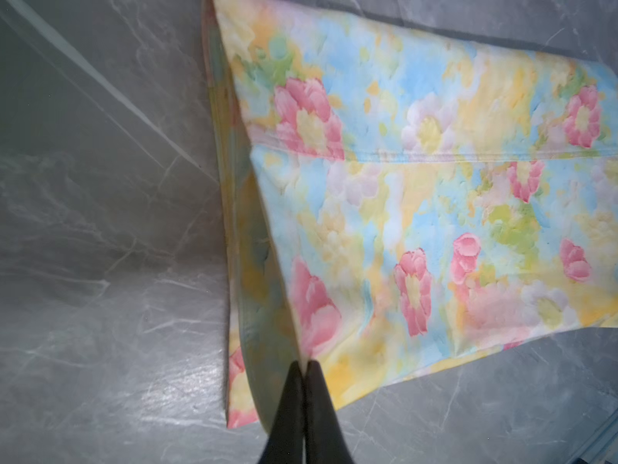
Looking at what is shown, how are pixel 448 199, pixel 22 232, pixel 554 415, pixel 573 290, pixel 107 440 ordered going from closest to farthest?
1. pixel 22 232
2. pixel 107 440
3. pixel 448 199
4. pixel 573 290
5. pixel 554 415

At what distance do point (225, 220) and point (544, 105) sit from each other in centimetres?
25.4

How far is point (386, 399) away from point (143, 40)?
0.26 m

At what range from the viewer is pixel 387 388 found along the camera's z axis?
20.4 cm

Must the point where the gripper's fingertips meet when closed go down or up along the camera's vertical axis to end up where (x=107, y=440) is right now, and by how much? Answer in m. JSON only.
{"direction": "down", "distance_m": 0.046}

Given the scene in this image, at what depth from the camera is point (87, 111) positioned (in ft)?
0.36

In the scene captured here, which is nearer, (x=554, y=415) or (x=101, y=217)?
(x=101, y=217)

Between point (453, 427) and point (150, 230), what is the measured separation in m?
0.30

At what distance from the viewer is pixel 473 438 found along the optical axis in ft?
0.87

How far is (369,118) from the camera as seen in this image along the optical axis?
14.6cm

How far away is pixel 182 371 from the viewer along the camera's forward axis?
138 millimetres

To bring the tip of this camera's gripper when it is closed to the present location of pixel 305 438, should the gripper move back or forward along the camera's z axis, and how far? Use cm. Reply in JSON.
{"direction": "back", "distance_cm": 3.1}

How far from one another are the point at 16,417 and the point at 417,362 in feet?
0.65

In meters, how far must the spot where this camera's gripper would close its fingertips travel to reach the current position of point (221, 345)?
0.07

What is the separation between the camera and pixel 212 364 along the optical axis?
144 millimetres

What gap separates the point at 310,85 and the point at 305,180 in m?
0.05

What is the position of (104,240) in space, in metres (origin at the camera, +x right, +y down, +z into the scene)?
(-0.094, 0.003, 0.117)

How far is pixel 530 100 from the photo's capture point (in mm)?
197

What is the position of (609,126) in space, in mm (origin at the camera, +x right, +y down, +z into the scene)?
(268, -88, 234)

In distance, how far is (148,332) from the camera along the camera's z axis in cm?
12.9

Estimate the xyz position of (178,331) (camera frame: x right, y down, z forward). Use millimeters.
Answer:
(-68, 48, 135)

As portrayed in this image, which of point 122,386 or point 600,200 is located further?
point 600,200

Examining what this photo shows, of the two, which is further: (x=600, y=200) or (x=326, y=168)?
(x=600, y=200)

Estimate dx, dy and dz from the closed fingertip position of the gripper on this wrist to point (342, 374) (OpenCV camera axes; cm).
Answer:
(1.8, 1.7, 3.6)

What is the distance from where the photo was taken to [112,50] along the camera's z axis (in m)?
0.11

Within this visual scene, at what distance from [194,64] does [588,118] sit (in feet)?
1.02

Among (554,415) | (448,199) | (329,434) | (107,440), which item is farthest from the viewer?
(554,415)
